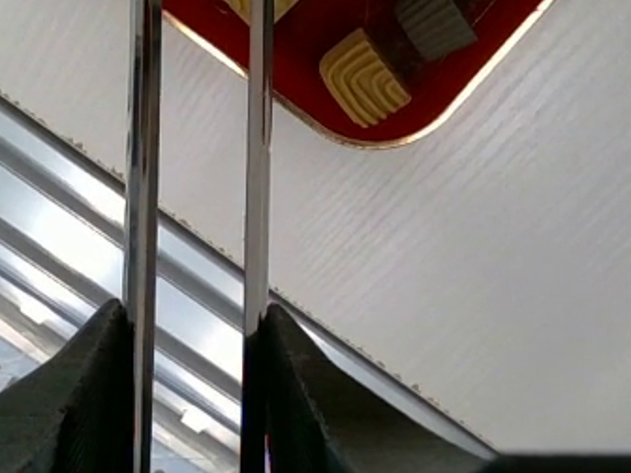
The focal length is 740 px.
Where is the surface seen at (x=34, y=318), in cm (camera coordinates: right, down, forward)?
(-11.8, 3.4, 29.6)

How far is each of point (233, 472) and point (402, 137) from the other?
17.5 cm

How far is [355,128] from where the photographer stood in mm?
241

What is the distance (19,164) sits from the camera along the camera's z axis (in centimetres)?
26.8

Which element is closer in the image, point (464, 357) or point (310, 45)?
point (310, 45)

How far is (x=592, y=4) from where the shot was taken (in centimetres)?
24.4

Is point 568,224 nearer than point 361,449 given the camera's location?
No

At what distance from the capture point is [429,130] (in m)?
0.240

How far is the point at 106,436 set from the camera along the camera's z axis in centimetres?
9.5

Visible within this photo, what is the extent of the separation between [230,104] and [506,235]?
11.1 centimetres

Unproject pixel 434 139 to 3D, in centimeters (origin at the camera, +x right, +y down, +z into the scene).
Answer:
(4.0, -3.4, 26.3)

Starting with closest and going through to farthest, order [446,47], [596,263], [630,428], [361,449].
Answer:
1. [361,449]
2. [446,47]
3. [596,263]
4. [630,428]

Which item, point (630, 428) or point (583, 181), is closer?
point (583, 181)

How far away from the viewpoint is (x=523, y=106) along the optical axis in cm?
25.8

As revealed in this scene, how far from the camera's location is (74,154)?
0.267 meters

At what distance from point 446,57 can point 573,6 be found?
4.3 centimetres

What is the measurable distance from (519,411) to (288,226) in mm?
124

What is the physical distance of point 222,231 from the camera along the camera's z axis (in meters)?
0.280

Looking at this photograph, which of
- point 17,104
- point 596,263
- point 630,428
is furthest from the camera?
point 630,428

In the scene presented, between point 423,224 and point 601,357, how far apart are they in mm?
90

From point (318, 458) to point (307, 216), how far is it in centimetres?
20.3

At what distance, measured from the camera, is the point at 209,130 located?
0.861 feet

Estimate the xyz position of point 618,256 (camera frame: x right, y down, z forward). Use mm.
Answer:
(108, 7, 282)
